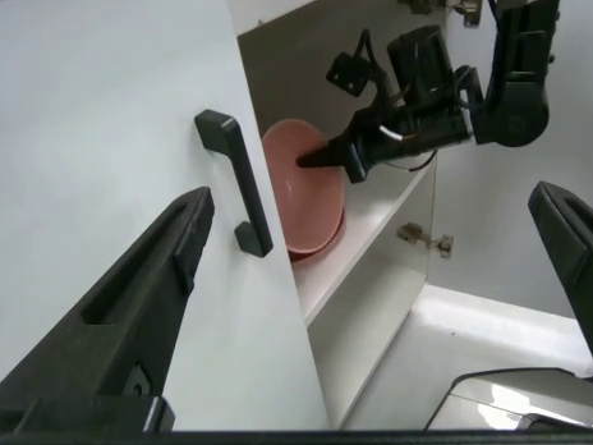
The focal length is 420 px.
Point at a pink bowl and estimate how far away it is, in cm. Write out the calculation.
Location: (308, 188)
Edges: (292, 121), (323, 247)
Apparent size = sqrt((323 - 292)^2 + (247 - 121)^2) = 130 px
Real size: about 15.0 cm
Depth = focal length * real size / apparent size = 420 * 15.0 / 130 = 48.5 cm
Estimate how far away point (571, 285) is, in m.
0.111
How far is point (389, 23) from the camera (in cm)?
54.9
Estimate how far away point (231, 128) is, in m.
0.221
